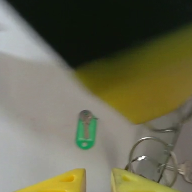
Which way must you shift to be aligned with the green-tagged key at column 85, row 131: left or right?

left

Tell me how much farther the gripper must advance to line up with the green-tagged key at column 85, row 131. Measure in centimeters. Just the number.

13.3

